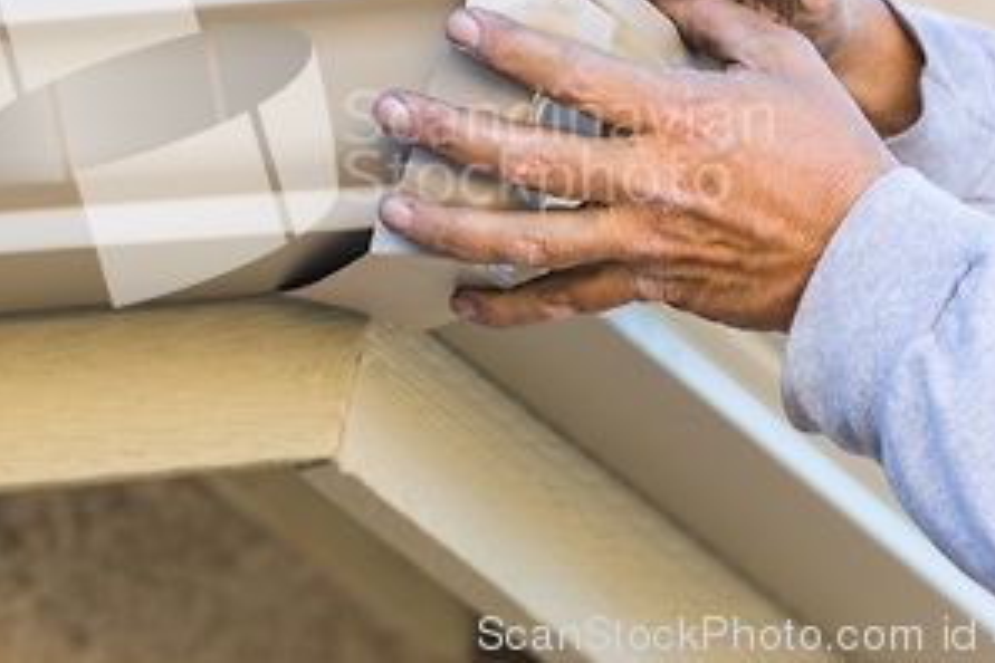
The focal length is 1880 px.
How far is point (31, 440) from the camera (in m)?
0.702
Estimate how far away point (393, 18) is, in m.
0.608
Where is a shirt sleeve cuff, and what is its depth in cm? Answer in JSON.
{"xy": [872, 306], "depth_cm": 61.7}
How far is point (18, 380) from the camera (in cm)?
70.5
